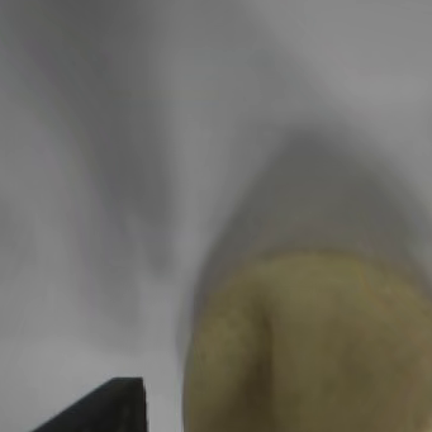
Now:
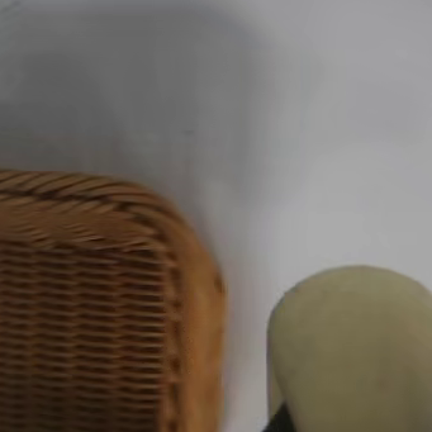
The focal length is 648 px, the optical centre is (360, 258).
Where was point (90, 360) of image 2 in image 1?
out of view
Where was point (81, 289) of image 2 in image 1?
out of view
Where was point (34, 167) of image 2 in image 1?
out of view
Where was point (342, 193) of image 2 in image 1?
out of view
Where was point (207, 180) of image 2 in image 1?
out of view
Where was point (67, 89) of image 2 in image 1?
out of view
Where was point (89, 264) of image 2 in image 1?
out of view
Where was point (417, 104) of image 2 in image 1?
out of view
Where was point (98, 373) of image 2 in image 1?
out of view
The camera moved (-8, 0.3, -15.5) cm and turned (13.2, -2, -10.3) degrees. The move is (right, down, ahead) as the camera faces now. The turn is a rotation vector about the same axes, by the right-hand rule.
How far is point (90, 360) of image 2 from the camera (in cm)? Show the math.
Match in image 1: out of view, so can't triangulate
Estimated depth ≈ 32.7 cm
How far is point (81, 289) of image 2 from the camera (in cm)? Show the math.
Match in image 1: out of view, so can't triangulate
Estimated depth ≈ 32.7 cm
